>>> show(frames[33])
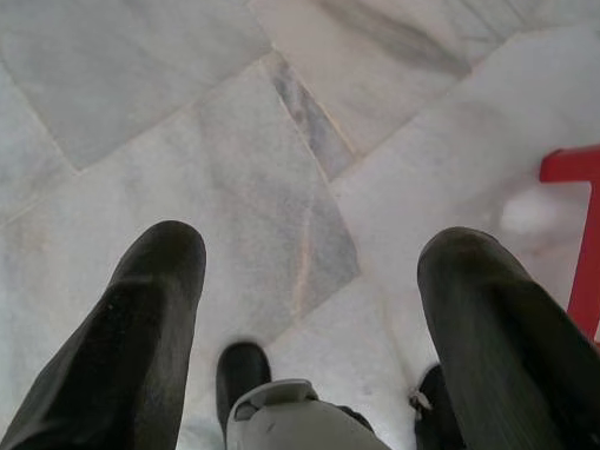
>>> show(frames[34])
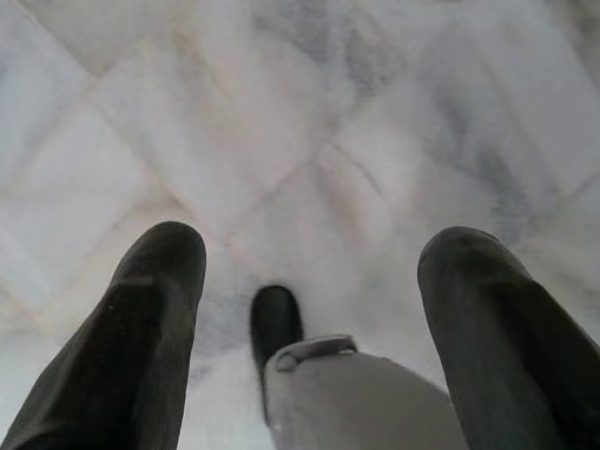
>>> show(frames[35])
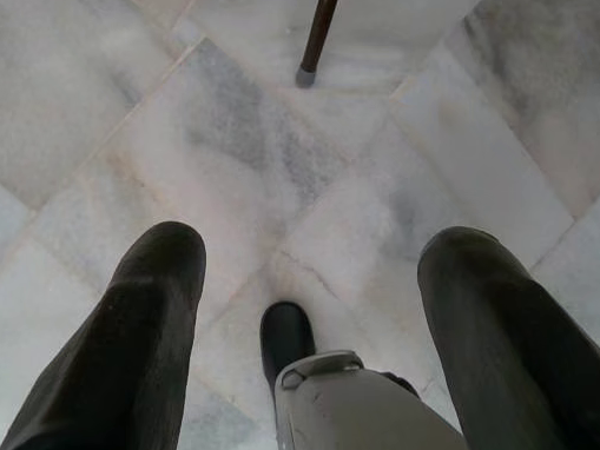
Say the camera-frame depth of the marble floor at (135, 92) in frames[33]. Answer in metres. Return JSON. {"result_m": 0.633}
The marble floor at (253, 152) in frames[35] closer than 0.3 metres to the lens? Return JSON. {"result": false}
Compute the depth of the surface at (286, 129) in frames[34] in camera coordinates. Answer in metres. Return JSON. {"result_m": 0.644}
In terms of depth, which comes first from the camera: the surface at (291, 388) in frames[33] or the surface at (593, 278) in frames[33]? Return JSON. {"result": "surface at (291, 388) in frames[33]"}
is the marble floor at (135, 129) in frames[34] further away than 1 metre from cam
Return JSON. {"result": false}
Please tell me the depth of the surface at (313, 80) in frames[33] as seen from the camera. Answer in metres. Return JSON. {"result_m": 0.671}
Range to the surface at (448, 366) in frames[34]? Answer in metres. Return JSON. {"result_m": 0.091}
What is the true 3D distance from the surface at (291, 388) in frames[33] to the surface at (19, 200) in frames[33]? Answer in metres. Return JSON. {"result_m": 0.449}
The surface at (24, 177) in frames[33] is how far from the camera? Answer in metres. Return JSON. {"result_m": 0.604}
